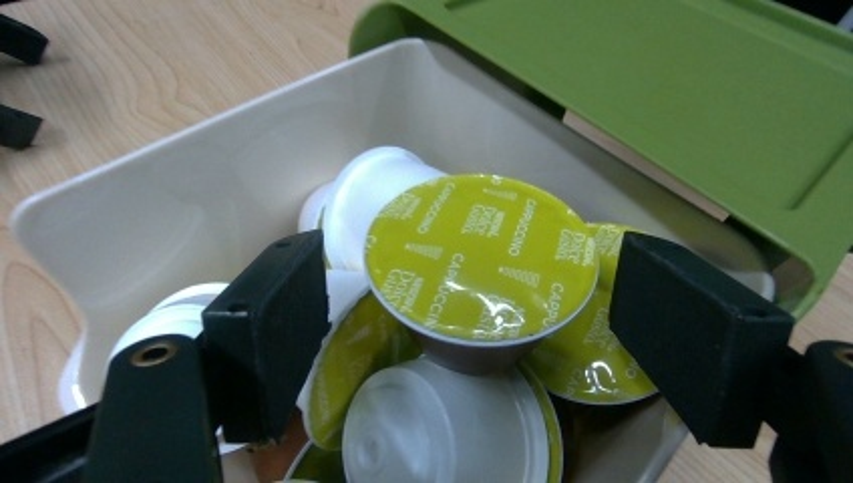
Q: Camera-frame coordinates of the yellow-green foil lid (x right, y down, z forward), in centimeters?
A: (1.2, 0.4, 9.7)
